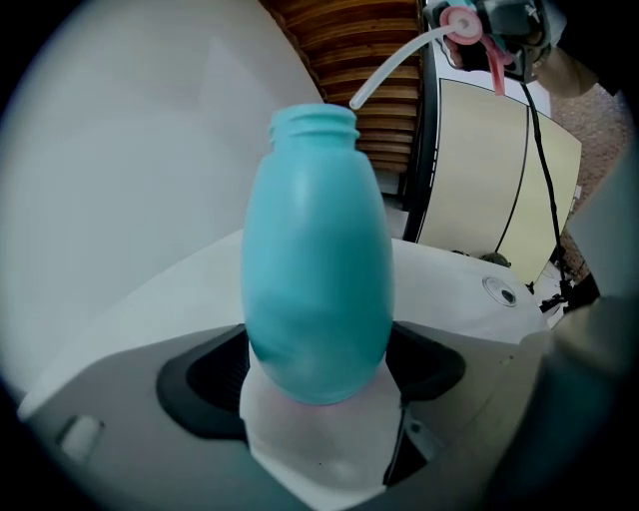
Determine whether pixel (x=432, y=127) or pixel (x=290, y=112) is closer to the camera.
Answer:
Pixel (x=290, y=112)
how much further is pixel (x=246, y=172) than pixel (x=327, y=136) from the cam
(in millimetres)
Answer:
877 mm
Does the bottle at (x=318, y=268) sit beyond the 20 mm mark from the camera? Return a boolean.
Answer:
True
Could you estimate how far pixel (x=286, y=294) is from the camera, in millimetres?
Answer:
62 mm
For pixel (x=390, y=148) and pixel (x=328, y=369), which is farther from the camera?
Answer:
Pixel (x=390, y=148)
How far is it from pixel (x=286, y=294) over to the bottle at (x=318, y=268), in millimetres?
Answer:
18 mm
